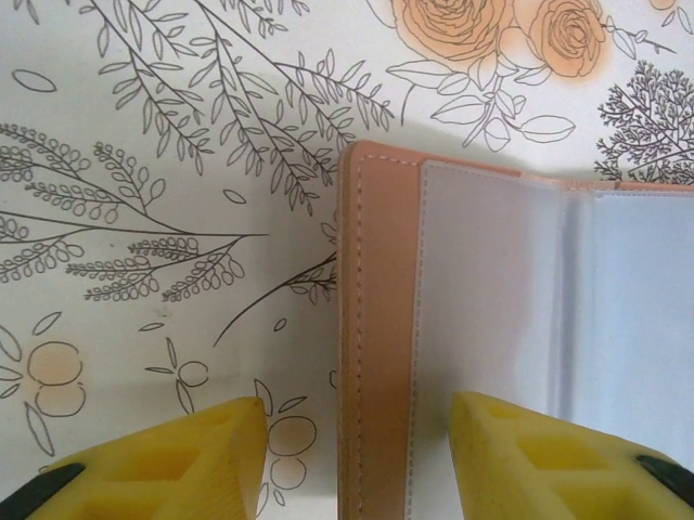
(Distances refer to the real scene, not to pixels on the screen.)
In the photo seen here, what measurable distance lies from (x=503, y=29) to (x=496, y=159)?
3.8cm

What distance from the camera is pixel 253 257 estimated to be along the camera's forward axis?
0.105m

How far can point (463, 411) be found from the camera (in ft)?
0.272

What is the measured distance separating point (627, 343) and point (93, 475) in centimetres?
15.0

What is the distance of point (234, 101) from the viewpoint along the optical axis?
102 mm

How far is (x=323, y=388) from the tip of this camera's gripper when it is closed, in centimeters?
2.1

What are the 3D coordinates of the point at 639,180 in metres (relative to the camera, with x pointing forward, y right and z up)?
(0.142, 0.098, 0.027)

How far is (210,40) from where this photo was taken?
0.099 m

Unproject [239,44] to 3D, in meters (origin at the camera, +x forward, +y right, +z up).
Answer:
(0.101, -0.027, 0.052)

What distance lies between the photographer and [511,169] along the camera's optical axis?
0.122 metres

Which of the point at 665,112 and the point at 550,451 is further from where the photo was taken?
the point at 665,112

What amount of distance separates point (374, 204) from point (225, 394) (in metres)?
0.060

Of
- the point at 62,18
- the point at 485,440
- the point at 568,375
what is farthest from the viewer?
the point at 568,375

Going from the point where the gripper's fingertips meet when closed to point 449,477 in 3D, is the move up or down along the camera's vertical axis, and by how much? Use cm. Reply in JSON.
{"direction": "down", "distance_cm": 2.2}

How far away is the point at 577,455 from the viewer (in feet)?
0.224

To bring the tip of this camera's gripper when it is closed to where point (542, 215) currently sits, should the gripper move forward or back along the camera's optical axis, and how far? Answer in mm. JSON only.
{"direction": "forward", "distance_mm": 30}

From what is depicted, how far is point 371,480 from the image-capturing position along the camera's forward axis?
0.099m

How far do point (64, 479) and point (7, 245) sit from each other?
55mm

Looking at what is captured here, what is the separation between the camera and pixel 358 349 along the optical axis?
3.78 inches

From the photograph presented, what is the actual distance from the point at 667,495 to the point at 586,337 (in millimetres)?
86

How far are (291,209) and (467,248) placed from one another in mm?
46

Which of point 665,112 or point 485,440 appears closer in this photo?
point 485,440

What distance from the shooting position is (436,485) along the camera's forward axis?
107 millimetres

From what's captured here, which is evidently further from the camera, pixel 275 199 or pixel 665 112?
pixel 665 112

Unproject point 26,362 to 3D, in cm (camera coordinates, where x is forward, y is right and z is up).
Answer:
(9.2, -7.1, -2.2)

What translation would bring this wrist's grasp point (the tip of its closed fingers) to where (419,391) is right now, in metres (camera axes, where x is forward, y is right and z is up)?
(0.008, 0.015, 0.003)

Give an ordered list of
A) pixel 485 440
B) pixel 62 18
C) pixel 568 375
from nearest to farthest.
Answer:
pixel 485 440 → pixel 62 18 → pixel 568 375
